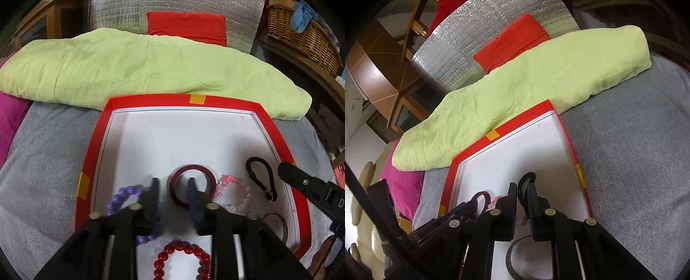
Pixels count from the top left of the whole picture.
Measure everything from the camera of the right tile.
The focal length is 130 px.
What is the distance between the camera and the surface at [615, 122]? (in inches) No need to be exact. Format: JSON Answer: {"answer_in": 6}
distance from camera to the surface at [529, 192]? (in inches) No need to be exact. Format: JSON Answer: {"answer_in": 4}
Quick one: depth of the surface at [443, 79]? (in inches) No need to be exact. Format: JSON Answer: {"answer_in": 28}
Distance of the tray seen at [549, 154] from the lens? (in inches) No need to be exact. Format: JSON Answer: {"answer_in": 7}
What depth would a depth sensor at the camera report for the surface at [507, 152]? (in inches) No need to be exact. Format: JSON Answer: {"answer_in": 9}
